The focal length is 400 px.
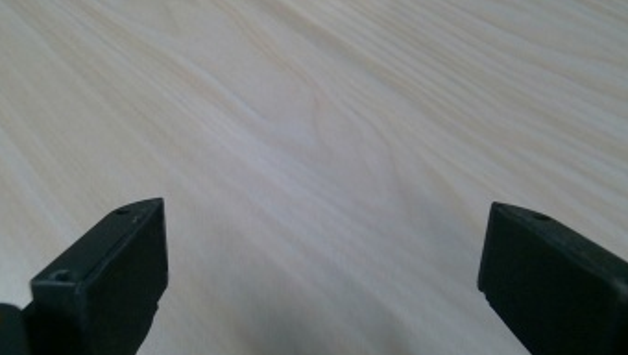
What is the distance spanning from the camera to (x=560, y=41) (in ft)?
0.693

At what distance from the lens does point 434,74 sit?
19.3cm

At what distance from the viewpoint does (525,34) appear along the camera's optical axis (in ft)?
0.697

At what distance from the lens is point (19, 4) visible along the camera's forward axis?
0.202m

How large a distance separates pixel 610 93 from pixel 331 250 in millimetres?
153

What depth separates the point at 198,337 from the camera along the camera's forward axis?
125 mm

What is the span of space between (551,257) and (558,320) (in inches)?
0.44

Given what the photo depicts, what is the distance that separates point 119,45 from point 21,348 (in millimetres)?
175

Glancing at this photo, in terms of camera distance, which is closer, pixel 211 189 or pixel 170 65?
pixel 211 189

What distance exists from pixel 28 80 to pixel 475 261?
206 mm

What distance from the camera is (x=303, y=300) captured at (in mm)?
134

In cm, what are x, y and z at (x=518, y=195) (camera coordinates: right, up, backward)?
(7.9, -0.7, -16.2)

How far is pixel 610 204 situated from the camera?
0.163 meters

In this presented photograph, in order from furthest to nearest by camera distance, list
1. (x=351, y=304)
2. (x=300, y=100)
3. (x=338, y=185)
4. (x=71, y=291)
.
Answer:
(x=300, y=100)
(x=338, y=185)
(x=351, y=304)
(x=71, y=291)

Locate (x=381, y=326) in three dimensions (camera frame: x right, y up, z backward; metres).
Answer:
(0.022, -0.049, -0.132)

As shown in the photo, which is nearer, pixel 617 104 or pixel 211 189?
pixel 211 189

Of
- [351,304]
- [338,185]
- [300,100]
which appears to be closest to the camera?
[351,304]

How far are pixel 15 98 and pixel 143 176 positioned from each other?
0.251 ft

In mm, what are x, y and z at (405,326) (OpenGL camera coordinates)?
(30, -49, -133)

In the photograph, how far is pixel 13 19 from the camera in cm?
19.6

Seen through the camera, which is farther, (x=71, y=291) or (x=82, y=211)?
(x=82, y=211)

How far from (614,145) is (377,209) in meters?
0.108

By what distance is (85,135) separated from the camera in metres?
0.162
